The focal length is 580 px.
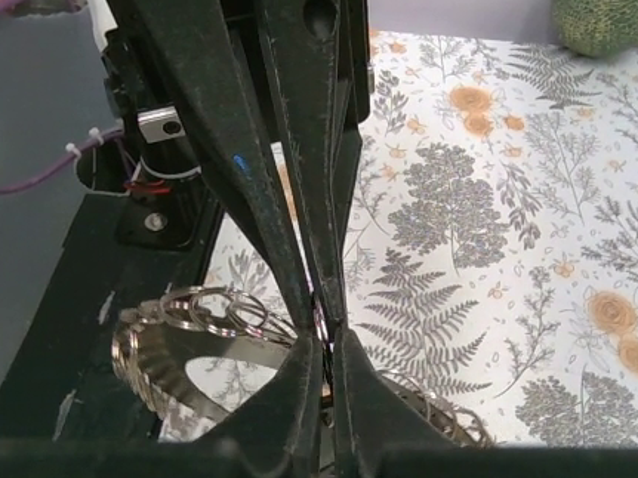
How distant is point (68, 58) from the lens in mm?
682

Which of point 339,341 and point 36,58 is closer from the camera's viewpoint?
point 339,341

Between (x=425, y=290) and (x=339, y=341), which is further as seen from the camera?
(x=425, y=290)

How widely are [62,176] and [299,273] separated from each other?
0.484 meters

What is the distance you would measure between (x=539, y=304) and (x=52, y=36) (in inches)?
24.80

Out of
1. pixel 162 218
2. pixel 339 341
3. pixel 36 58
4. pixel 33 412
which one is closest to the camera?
pixel 339 341

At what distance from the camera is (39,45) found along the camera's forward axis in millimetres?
700

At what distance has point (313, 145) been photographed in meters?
0.141

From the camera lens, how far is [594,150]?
0.581 m

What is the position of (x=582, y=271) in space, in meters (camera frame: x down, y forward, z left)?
(0.028, 0.487, -0.225)

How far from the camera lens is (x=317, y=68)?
0.139 meters

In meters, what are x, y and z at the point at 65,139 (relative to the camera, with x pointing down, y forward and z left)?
(-0.099, 0.596, 0.255)

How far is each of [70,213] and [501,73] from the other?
1.570 feet

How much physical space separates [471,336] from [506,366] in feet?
0.114

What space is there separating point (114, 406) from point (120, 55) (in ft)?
0.827

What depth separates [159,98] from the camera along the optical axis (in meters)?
0.192

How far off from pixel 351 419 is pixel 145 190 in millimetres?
483

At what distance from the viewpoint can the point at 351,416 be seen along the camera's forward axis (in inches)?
3.43

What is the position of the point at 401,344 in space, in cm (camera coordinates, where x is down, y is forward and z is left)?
(8.2, 44.6, -6.4)

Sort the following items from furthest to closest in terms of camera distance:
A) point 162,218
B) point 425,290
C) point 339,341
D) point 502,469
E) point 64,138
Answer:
point 64,138 → point 162,218 → point 425,290 → point 339,341 → point 502,469

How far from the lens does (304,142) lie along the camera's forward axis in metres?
0.141

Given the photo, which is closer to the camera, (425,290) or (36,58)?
(425,290)

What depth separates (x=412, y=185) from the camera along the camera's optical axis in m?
0.551
